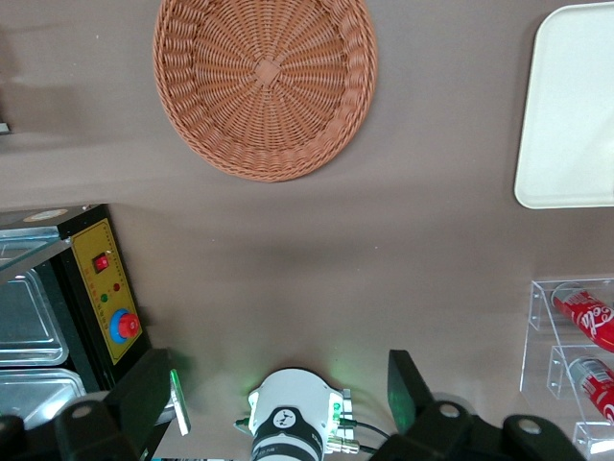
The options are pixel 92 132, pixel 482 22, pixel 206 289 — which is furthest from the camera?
pixel 206 289

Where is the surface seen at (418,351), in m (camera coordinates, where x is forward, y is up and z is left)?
(0.682, -0.212, -0.201)

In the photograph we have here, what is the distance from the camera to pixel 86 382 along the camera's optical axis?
0.613 metres

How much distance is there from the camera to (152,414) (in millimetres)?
133

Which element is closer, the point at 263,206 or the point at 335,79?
the point at 335,79

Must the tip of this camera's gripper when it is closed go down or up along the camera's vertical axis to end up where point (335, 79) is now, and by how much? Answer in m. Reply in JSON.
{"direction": "up", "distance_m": 0.269}

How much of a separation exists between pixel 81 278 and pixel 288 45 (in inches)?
17.85

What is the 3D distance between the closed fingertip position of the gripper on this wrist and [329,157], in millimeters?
389

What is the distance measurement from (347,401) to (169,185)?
0.527 m

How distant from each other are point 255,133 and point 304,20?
16.5 centimetres

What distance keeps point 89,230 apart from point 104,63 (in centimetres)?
25.3

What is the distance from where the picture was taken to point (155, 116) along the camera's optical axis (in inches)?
22.49

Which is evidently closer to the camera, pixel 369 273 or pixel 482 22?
pixel 482 22

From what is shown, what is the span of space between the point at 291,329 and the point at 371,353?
15.7cm

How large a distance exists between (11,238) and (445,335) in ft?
2.311

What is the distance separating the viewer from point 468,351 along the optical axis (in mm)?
672

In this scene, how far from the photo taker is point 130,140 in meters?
0.589

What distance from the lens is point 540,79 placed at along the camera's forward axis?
50.1 cm

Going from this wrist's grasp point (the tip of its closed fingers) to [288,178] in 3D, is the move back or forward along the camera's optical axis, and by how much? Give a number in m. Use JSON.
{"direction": "forward", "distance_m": 0.369}

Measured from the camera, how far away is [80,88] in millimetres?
567

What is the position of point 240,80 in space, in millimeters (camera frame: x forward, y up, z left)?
(527, 221, 98)

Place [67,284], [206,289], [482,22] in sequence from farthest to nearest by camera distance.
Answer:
1. [206,289]
2. [67,284]
3. [482,22]

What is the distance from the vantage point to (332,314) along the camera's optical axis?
0.672 meters

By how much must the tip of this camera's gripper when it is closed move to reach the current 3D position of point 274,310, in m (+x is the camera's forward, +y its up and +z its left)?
(0.517, -0.085, 0.051)

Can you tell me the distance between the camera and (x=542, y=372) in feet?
2.198

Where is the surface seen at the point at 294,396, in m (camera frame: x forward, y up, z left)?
(0.653, -0.283, 0.027)

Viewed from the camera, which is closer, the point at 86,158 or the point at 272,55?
the point at 272,55
